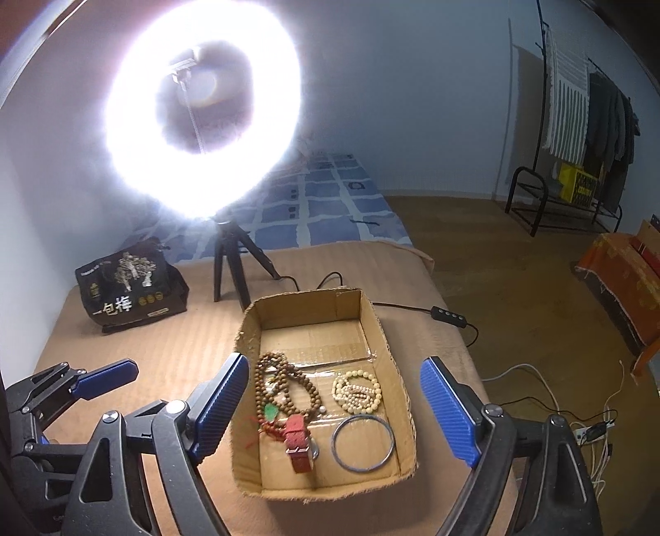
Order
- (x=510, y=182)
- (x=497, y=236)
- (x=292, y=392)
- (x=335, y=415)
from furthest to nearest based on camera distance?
(x=510, y=182) > (x=497, y=236) > (x=292, y=392) > (x=335, y=415)

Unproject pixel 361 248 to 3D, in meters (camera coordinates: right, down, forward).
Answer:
(0.064, -0.085, 0.552)

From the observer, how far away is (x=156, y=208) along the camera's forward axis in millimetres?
949

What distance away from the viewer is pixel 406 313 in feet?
1.327

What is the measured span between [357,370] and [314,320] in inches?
4.10

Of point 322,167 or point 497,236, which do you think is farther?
point 497,236

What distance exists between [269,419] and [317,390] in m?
0.070

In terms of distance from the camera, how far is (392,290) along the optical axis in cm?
44.5

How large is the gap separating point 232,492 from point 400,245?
1.818 feet

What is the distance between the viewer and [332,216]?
70.0 cm

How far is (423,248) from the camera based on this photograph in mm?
1143

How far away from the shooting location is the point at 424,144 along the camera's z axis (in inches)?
54.88

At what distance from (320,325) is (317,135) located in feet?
4.467

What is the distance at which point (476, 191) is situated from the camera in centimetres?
160.1

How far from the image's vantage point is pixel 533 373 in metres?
0.590

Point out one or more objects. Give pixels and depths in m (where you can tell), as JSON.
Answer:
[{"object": "black tripod", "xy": [231, 264], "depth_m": 0.354}, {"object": "black printed bag", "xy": [128, 285], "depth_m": 0.360}, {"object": "cream bead bracelet", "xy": [357, 390]}, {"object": "blue bangle", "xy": [363, 443]}, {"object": "brown wooden bead necklace", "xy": [285, 384]}, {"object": "red-strap watch", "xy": [299, 441], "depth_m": 0.201}]

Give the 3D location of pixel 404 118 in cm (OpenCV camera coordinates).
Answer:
(44.7, -104.3, 127.8)

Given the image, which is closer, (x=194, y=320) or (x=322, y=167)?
(x=194, y=320)
